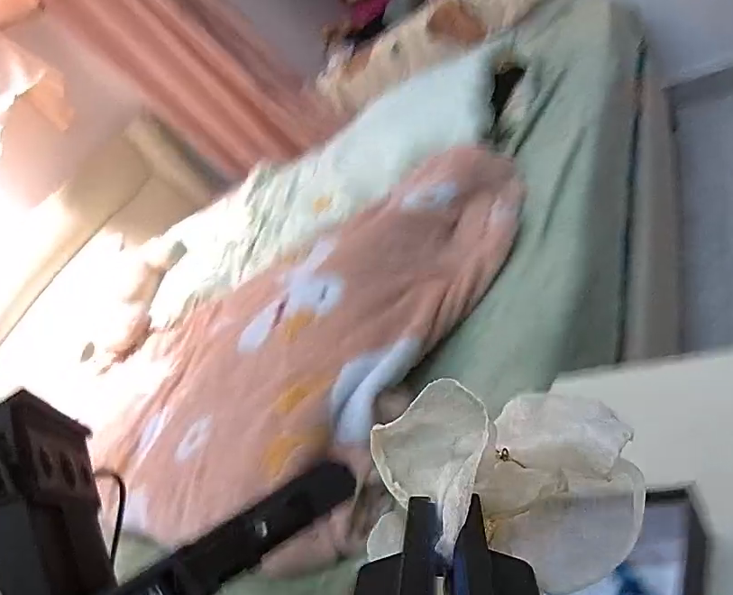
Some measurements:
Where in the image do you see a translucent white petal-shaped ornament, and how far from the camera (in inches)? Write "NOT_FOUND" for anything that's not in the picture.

[520, 486], 4.9 inches

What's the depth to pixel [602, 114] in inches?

30.8 inches

